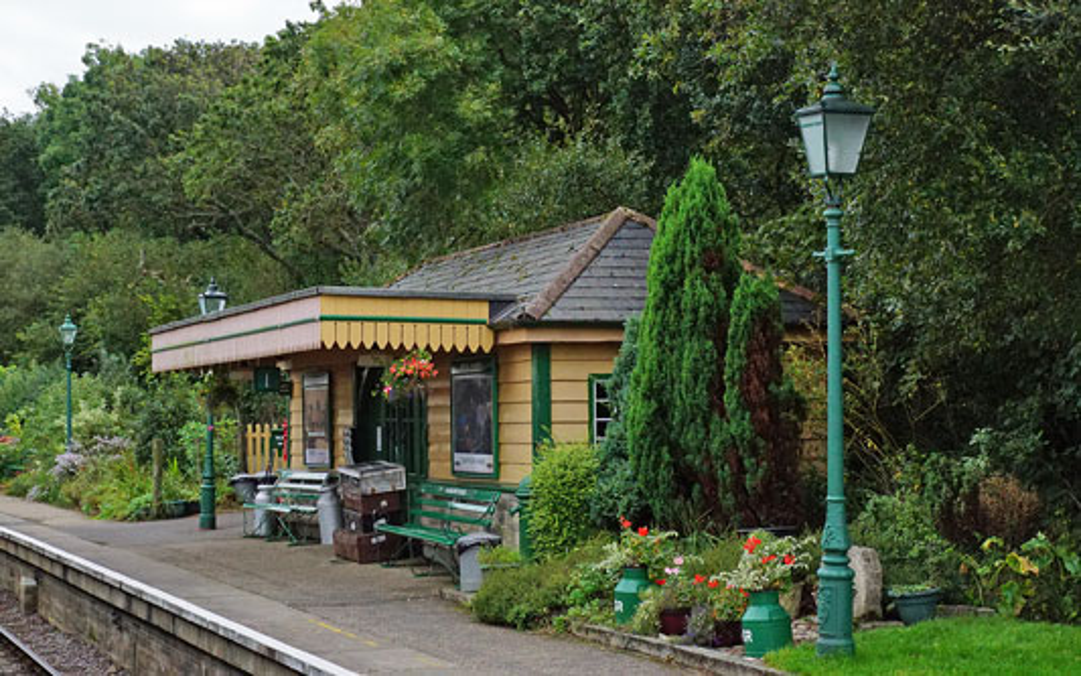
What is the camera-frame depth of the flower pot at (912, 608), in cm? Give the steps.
Edges: (890, 595), (940, 595)
True span across the view ≈ 38.9 cm
Apparent span = 940 − 890 = 50 px
Focal length ≈ 1350 px
Distance = focal length × true span ÷ apparent span = 1350 × 38.9 ÷ 50 = 1050.3 cm
